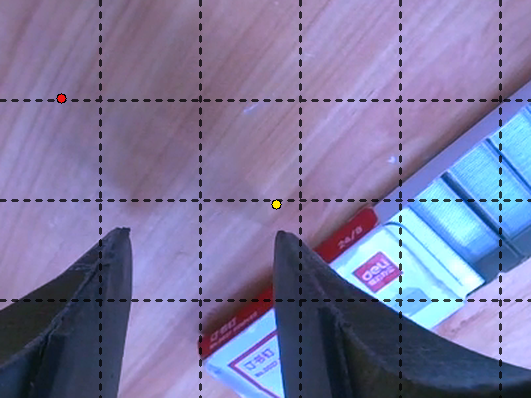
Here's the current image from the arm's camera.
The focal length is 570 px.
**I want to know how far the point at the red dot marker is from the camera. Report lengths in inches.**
5.4 in

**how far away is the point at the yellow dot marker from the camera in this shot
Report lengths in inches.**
6.2 in

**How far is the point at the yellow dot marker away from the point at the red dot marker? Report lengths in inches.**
2.5 in

